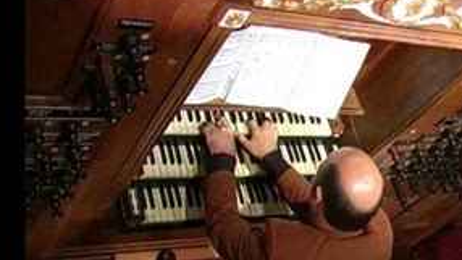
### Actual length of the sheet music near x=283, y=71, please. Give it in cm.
About 58 cm

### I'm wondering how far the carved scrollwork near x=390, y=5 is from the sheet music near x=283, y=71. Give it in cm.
About 46 cm

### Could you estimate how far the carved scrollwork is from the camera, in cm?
About 472 cm

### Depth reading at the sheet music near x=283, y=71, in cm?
About 470 cm

